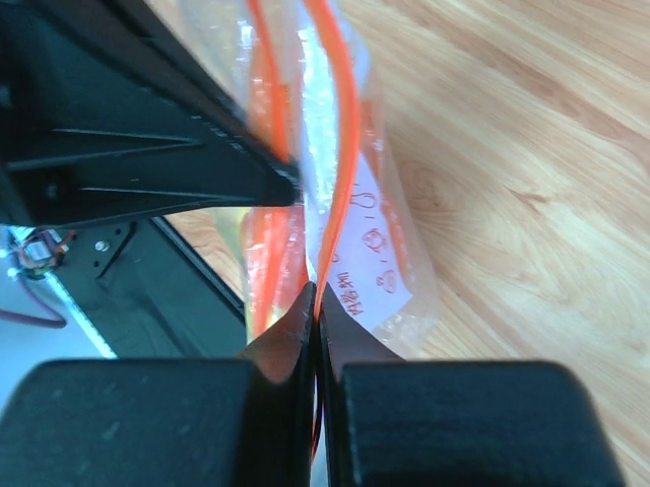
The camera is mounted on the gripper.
Estimate depth: the point at (240, 99).
(A) 0.210 m
(B) 0.068 m
(C) 0.120 m
(D) 0.369 m
C
Estimate depth: the point at (296, 349).
(A) 0.021 m
(B) 0.086 m
(C) 0.033 m
(D) 0.054 m
B
Estimate depth: the point at (234, 300).
(A) 0.333 m
(B) 0.142 m
(C) 0.511 m
(D) 0.217 m
A
Estimate depth: the point at (490, 121).
(A) 0.637 m
(B) 0.272 m
(C) 0.416 m
(D) 0.976 m
B
Estimate depth: the point at (467, 146).
(A) 0.511 m
(B) 0.276 m
B
